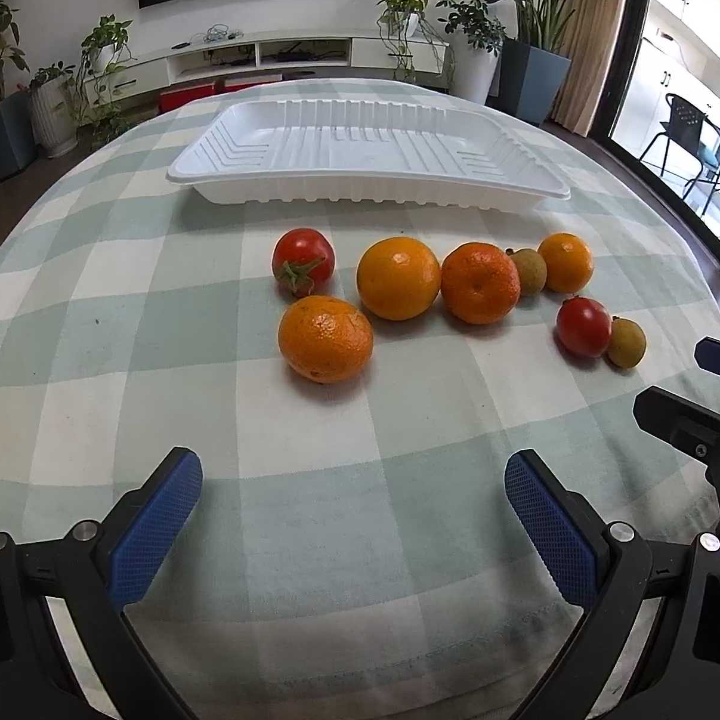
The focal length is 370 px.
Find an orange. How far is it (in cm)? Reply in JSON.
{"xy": [399, 273], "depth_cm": 16.4}
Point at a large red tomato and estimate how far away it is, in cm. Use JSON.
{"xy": [303, 260], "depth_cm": 17.5}
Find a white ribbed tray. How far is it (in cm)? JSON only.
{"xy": [286, 150], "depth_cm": 30.2}
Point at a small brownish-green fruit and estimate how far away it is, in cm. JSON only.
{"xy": [627, 340], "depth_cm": 16.1}
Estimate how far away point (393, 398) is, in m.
0.158
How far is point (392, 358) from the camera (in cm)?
17.1
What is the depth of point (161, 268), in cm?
20.2
